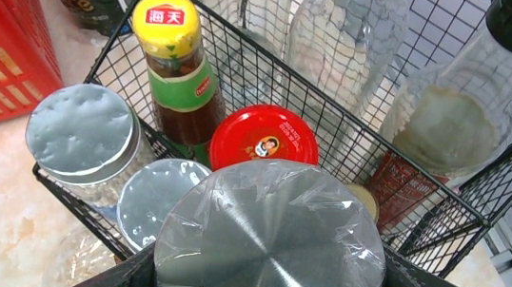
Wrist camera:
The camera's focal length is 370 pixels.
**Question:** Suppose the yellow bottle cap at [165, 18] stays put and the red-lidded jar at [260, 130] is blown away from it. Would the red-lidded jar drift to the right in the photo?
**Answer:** Yes

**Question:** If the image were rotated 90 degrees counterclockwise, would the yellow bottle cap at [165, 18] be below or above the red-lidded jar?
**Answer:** Below

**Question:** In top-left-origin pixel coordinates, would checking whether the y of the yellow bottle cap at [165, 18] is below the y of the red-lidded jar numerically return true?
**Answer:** Yes

